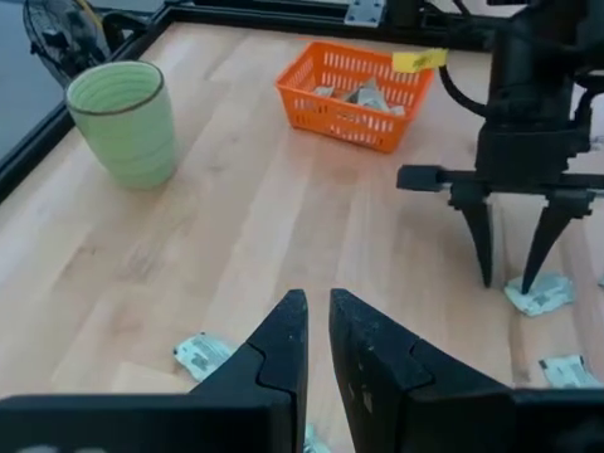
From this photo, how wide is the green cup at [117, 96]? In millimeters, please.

78 millimeters

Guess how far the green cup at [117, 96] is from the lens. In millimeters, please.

389 millimeters

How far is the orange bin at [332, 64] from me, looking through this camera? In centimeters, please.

49.9 centimeters

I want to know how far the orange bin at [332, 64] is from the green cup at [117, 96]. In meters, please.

0.259 meters

